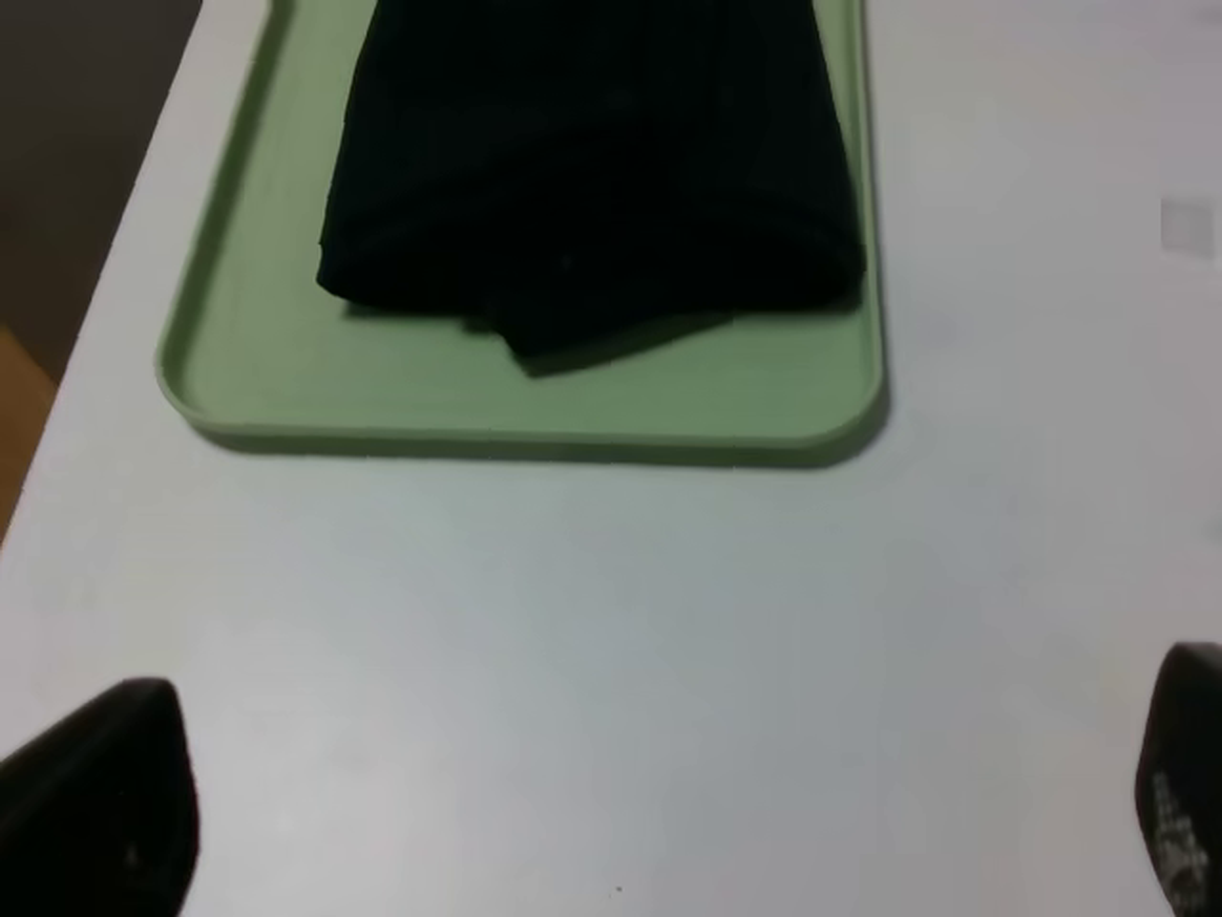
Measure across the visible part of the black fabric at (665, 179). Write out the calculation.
Physical size ≈ 18.8 cm
Edge pixels: (335, 179), (848, 179)
Size in pixels = 848 - 335 = 513 px
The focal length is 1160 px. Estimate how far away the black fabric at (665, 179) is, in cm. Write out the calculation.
Distance from the camera = focal length × physical size / size in pixels = 1160 × 18.8 / 513 = 42.5 cm
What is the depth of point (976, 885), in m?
0.334
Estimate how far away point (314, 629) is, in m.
0.383
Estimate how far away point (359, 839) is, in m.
0.348
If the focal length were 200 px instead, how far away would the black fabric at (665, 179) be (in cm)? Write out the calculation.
Distance from the camera = focal length × physical size / size in pixels = 200 × 18.8 / 513 = 7.3 cm
